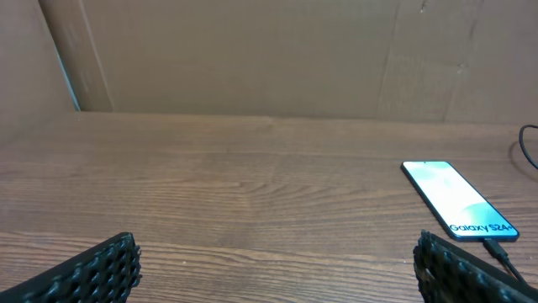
Input: How far to the left or right of where the gripper is pointing is the phone at pixel 469,218?
Output: Maybe 241 mm right.
Input: Tell me how much farther the gripper must advance to line up with the phone at pixel 469,218.
Output: Estimated 188 mm.
